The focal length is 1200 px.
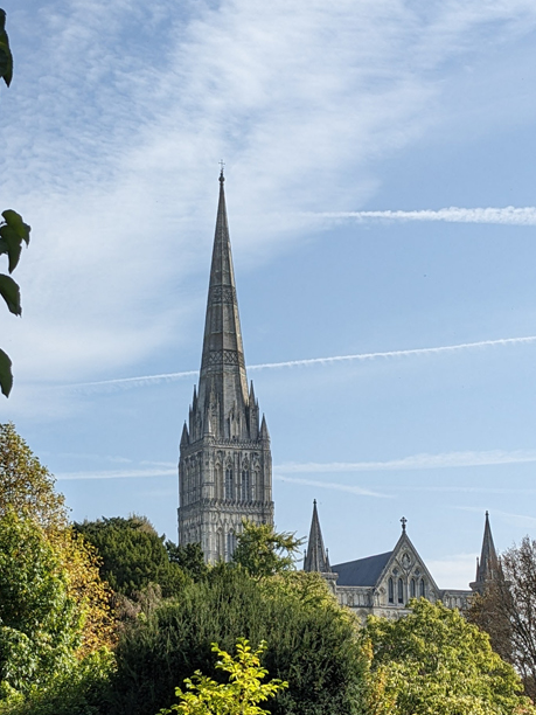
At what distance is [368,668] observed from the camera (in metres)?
27.3

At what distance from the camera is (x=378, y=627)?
198 ft

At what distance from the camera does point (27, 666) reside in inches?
1039

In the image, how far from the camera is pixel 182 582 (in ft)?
177

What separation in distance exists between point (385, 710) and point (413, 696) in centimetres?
224

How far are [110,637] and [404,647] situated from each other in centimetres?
1904

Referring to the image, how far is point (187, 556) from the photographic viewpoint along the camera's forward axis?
6315 cm

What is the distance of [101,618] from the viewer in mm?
37652

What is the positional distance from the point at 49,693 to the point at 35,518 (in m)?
13.3

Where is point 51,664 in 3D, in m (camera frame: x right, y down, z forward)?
(-4.94, 7.00, 26.98)

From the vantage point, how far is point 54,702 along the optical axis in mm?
22886

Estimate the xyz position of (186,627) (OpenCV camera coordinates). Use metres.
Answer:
(-1.58, 5.20, 22.89)

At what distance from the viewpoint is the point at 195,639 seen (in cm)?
2274

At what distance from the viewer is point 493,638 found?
5793 cm

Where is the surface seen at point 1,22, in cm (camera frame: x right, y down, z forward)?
(-98, -123, 440)
